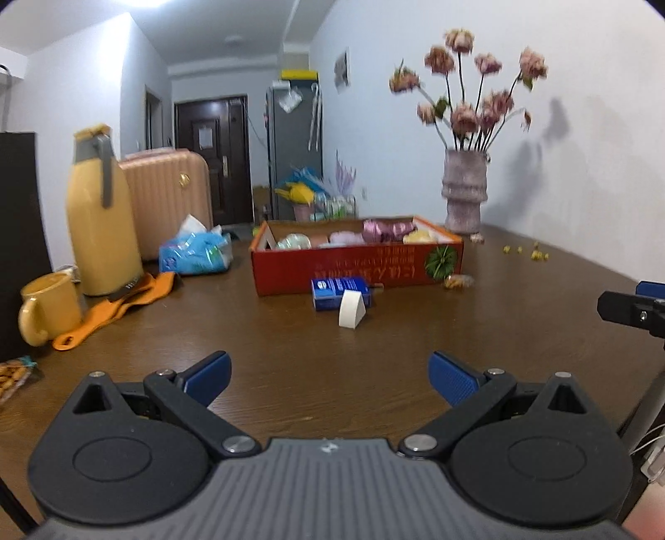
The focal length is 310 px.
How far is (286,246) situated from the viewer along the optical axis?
529 millimetres

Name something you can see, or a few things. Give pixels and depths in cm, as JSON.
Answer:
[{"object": "blue packet", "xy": [339, 293], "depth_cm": 39.7}, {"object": "yellow thermos", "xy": [104, 216], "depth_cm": 42.4}, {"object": "small wrapped snack", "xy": [457, 283], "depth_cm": 45.5}, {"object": "white wedge-shaped sponge", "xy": [351, 310], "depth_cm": 35.8}, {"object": "blue tissue pack", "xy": [195, 254], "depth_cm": 52.6}, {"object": "orange strap", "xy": [121, 308], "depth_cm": 40.0}]

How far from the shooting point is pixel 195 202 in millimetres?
607

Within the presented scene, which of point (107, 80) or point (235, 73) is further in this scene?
point (235, 73)

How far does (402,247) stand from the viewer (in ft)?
1.457

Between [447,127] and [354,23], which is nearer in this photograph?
[447,127]

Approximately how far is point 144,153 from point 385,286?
0.628 metres

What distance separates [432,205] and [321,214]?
1.200 metres

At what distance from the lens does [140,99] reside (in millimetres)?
2483

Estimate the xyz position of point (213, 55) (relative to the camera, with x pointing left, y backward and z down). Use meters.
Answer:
(1.690, -3.362, -3.160)

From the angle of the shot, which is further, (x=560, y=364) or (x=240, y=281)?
(x=240, y=281)

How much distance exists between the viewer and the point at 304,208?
2.798 metres

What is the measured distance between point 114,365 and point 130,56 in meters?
3.310

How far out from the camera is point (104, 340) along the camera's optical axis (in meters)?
0.324

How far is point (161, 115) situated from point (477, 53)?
4.097 m

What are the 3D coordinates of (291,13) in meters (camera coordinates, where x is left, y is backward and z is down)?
(0.403, -2.273, -2.659)

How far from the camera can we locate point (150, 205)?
0.572m

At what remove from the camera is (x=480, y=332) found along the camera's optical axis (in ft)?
1.108
